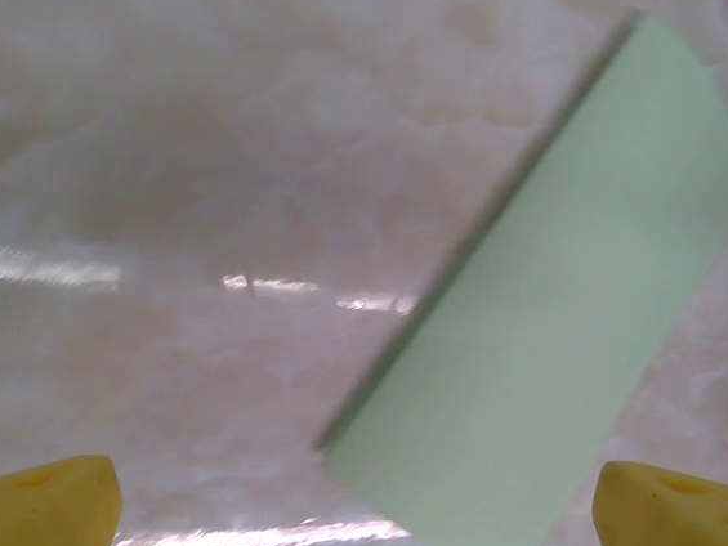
forward end effector travel left to the green paper at (x=469, y=443) (cm) ... 6.9
the green paper at (x=469, y=443) L/R of the gripper ... right
